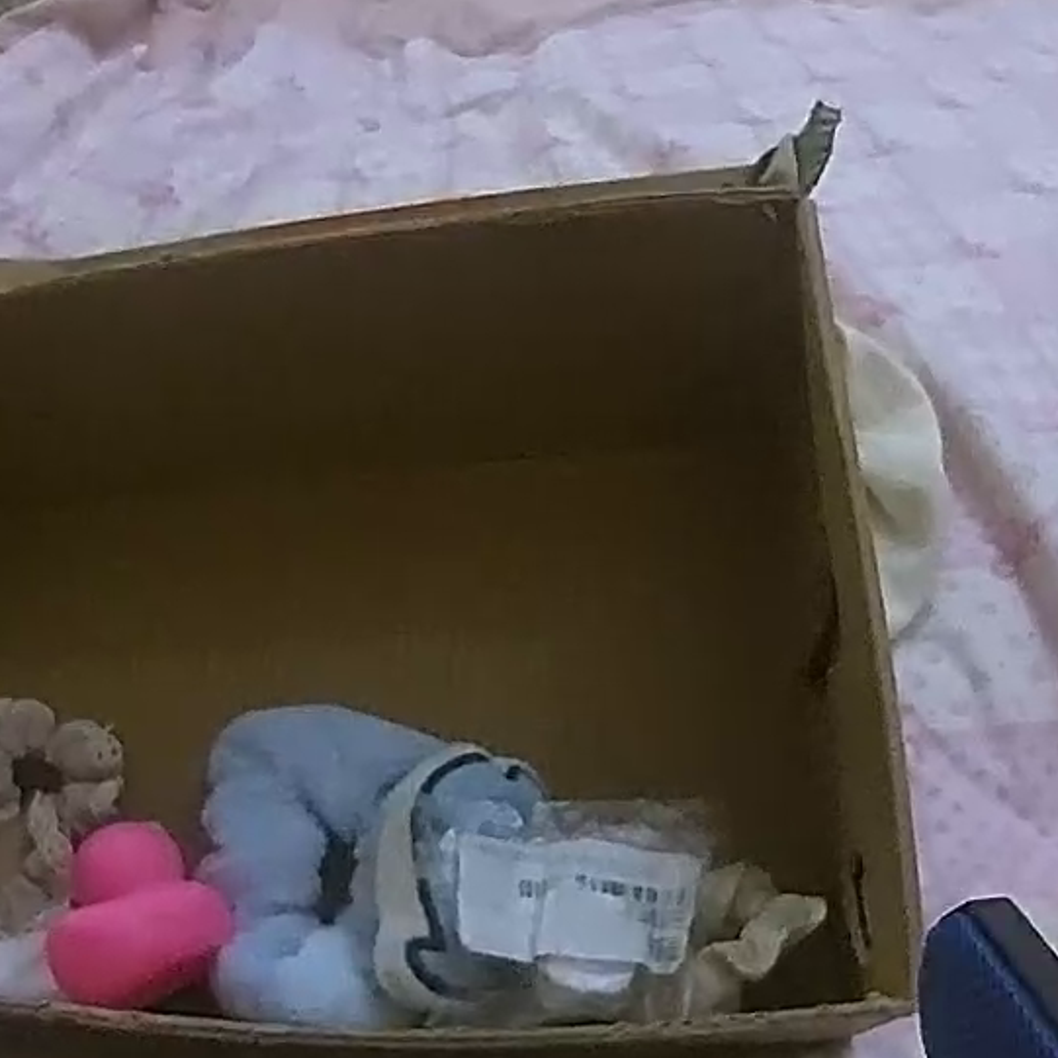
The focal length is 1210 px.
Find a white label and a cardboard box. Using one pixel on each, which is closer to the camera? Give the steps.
White label: at (523, 894), depth ≈ 25.7 cm
Cardboard box: at (513, 472), depth ≈ 36.4 cm
Depths: 25.7 < 36.4
Answer: white label
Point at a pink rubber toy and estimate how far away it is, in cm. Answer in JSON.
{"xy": [132, 947], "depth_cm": 26.3}
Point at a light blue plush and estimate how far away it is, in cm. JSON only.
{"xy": [296, 798], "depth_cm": 30.3}
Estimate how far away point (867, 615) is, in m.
0.219
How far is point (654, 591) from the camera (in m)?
0.336
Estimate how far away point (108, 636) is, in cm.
37.1
